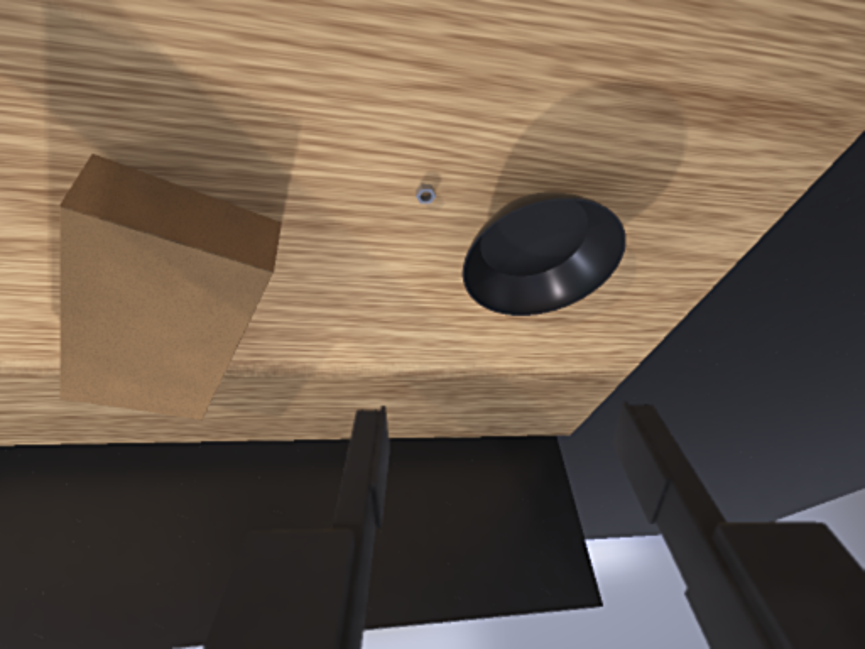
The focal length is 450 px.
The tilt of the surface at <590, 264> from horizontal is 58 deg.
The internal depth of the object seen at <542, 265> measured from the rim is 0.031 metres.
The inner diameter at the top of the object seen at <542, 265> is 0.124 metres.
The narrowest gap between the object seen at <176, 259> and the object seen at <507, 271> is 0.137 metres.
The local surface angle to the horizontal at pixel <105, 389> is 0 deg.
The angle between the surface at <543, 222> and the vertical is 90 deg.
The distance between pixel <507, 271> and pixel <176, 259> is 0.257 metres.
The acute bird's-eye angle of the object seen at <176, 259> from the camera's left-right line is 58 deg.
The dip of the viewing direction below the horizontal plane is 37 deg.
